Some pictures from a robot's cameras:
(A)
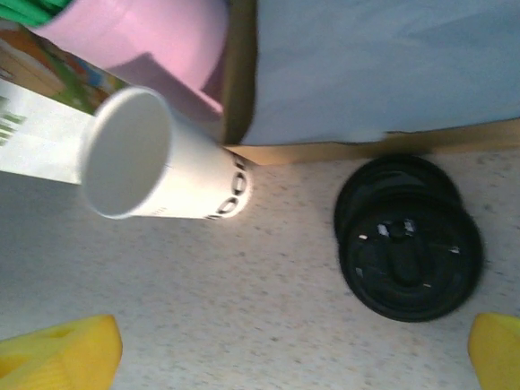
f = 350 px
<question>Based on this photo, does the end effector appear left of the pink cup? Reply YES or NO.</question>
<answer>NO</answer>
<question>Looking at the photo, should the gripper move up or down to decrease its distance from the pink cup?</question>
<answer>up</answer>
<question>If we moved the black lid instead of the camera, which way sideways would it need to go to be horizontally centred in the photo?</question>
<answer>left</answer>
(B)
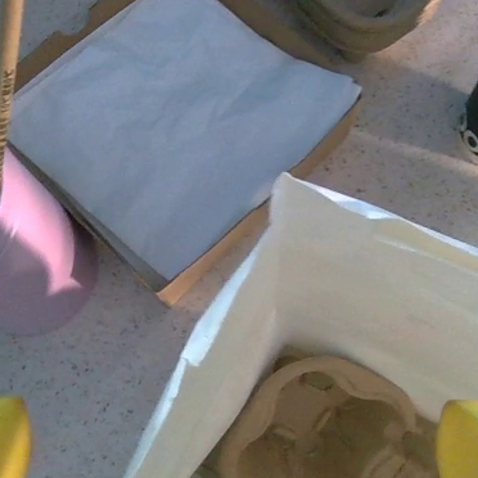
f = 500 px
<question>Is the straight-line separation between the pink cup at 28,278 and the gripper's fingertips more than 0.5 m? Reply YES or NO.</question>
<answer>NO</answer>
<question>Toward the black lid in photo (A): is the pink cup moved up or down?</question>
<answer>down</answer>
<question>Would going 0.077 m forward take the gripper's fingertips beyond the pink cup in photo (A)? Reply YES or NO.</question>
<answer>NO</answer>
